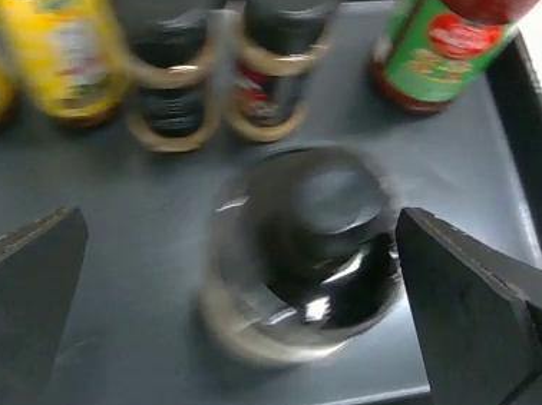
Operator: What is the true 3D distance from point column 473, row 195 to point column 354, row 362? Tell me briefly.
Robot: That's roughly 10.6 cm.
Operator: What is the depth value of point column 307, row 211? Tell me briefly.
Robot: Close to 12.9 cm.
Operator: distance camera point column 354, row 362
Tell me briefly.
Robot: I'd estimate 25.7 cm.
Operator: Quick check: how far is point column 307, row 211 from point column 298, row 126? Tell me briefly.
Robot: 16.6 cm
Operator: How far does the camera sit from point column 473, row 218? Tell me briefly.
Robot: 28.6 cm or so.
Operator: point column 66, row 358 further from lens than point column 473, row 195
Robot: no
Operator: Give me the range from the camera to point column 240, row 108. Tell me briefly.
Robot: Maybe 26.2 cm.
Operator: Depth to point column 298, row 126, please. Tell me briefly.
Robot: Depth: 29.0 cm.
